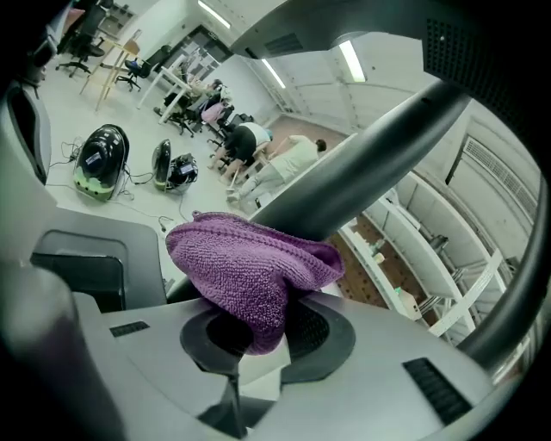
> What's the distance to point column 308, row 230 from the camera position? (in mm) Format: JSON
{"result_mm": 94}
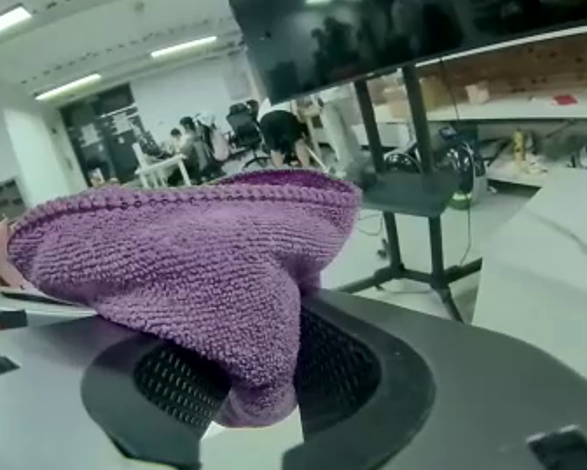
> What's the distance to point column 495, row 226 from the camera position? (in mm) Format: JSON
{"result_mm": 1456}
